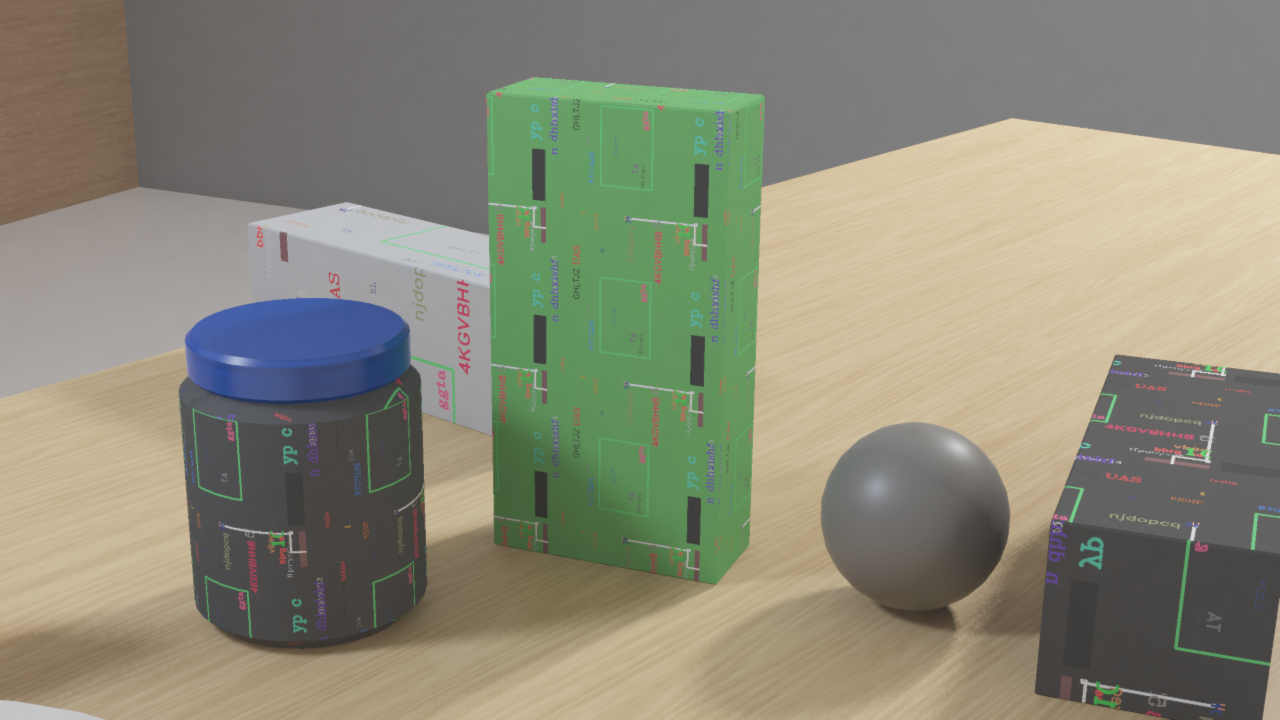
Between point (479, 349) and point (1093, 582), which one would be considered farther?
point (479, 349)

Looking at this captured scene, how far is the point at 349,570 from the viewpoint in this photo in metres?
0.57

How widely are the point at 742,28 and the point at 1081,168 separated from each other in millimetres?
2785

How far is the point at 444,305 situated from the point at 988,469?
0.927 feet

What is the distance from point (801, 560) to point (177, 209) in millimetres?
4345

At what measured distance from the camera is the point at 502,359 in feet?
2.10

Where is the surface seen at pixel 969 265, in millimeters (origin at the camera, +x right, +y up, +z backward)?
(205, 59, -1068)

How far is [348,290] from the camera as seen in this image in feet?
2.69

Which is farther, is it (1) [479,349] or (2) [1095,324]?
(2) [1095,324]

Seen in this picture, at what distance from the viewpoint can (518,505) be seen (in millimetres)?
655

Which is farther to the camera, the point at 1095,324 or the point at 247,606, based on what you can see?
the point at 1095,324

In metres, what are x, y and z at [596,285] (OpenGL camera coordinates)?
(-0.016, 0.027, -0.615)

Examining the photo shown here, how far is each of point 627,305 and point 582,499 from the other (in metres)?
0.08

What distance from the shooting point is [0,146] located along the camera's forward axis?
452.1 cm

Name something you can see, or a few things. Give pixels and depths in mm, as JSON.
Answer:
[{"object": "ball", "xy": [915, 516], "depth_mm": 579}, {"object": "jar", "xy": [304, 471], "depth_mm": 557}]

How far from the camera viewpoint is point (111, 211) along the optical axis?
4728mm

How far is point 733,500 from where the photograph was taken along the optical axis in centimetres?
63.9

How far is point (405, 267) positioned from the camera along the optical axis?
0.79 metres
